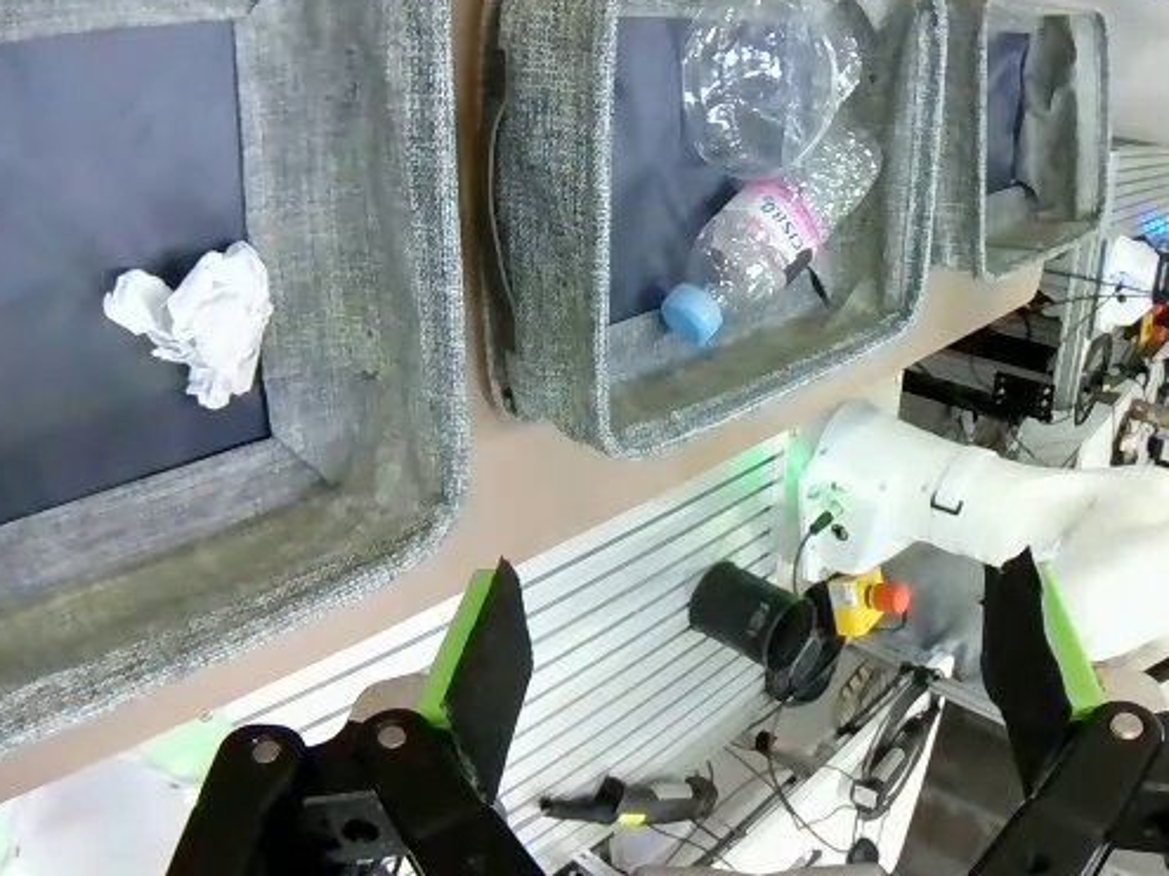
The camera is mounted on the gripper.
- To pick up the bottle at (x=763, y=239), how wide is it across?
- approximately 5.3 centimeters
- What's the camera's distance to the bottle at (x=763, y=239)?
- approximately 45.2 centimeters
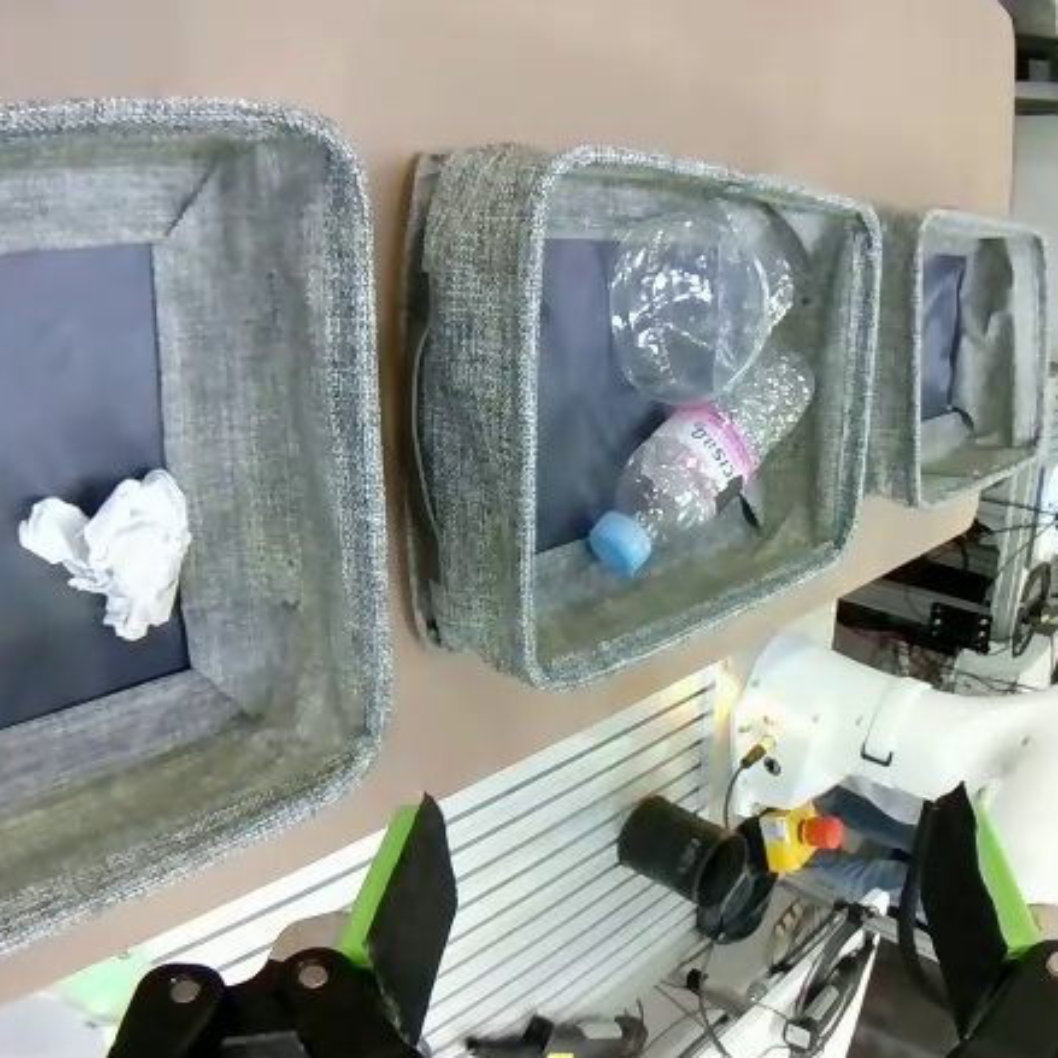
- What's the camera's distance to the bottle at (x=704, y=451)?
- approximately 45.2 centimeters
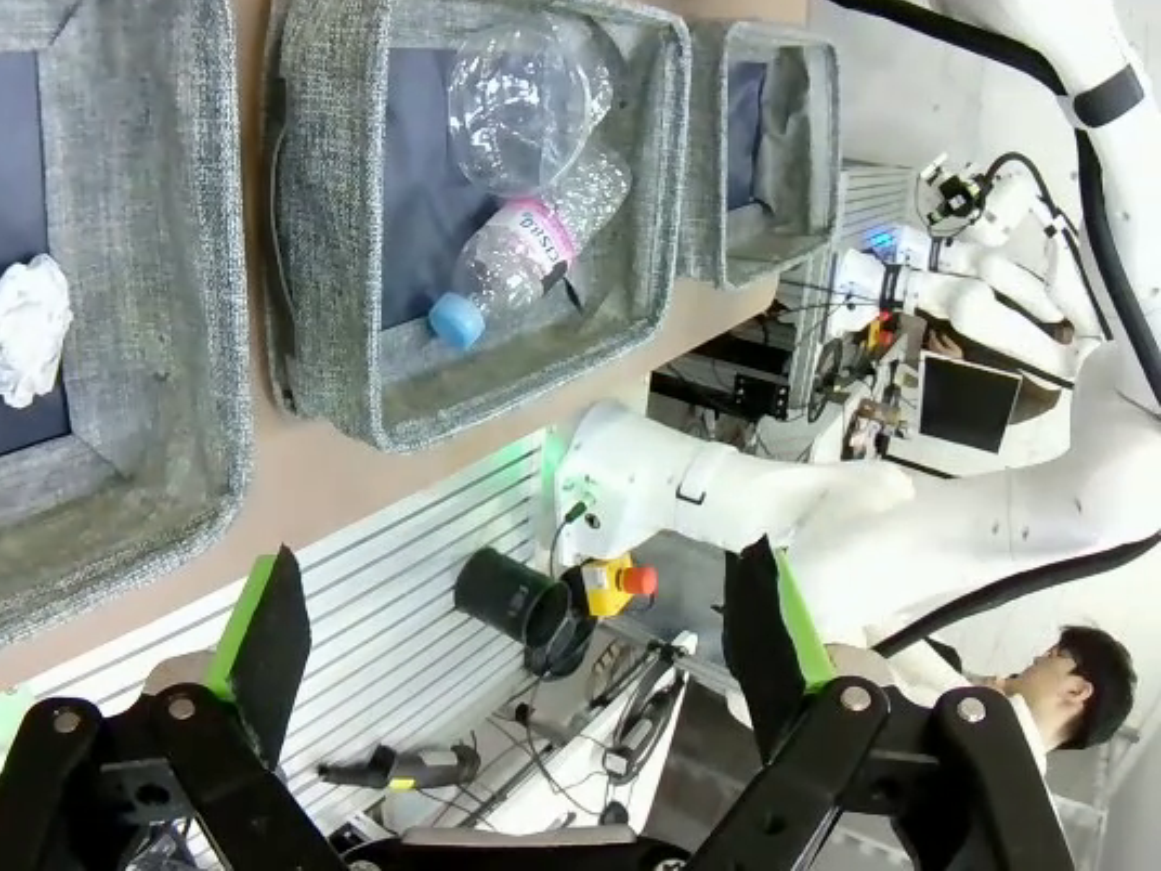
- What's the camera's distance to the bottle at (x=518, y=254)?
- approximately 45.2 centimeters
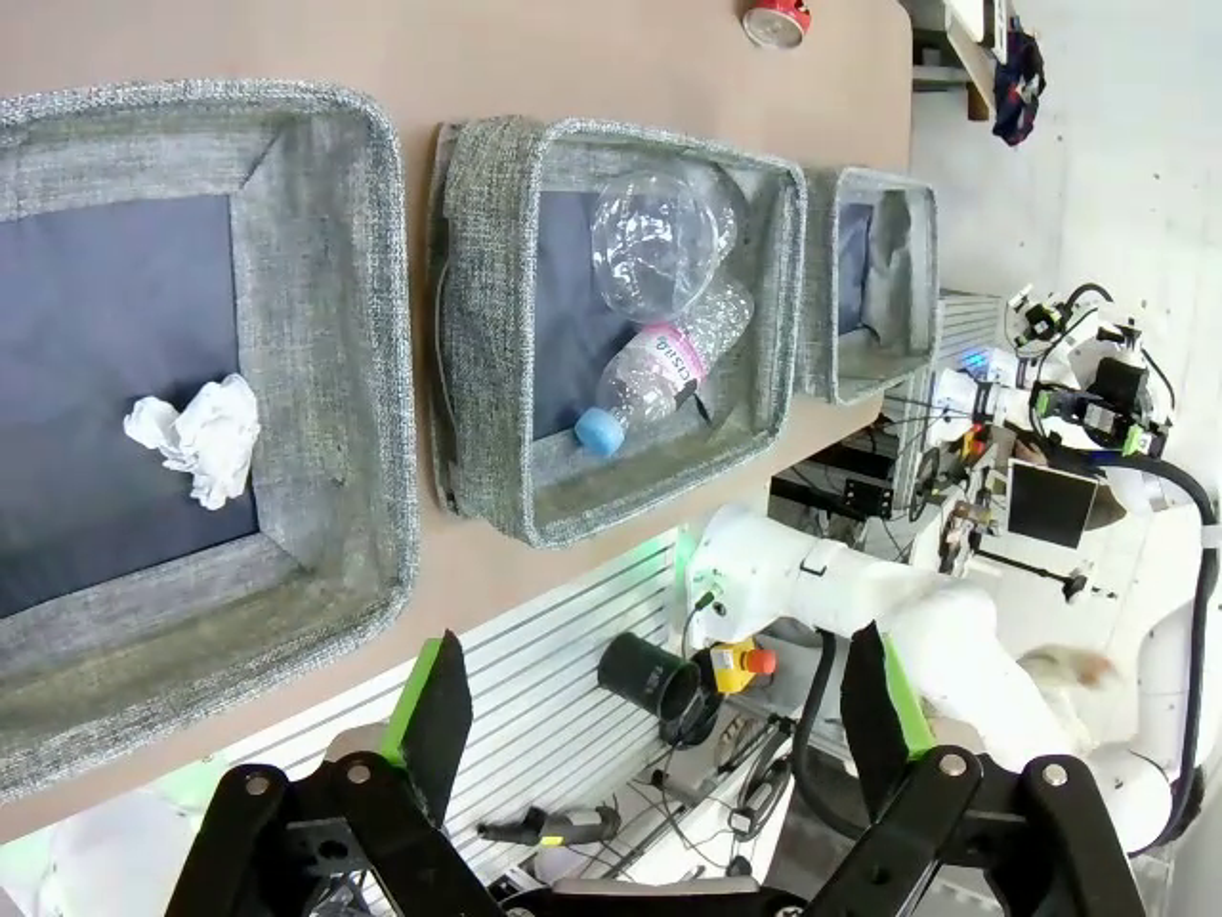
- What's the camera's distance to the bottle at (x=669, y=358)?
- approximately 45.3 centimeters
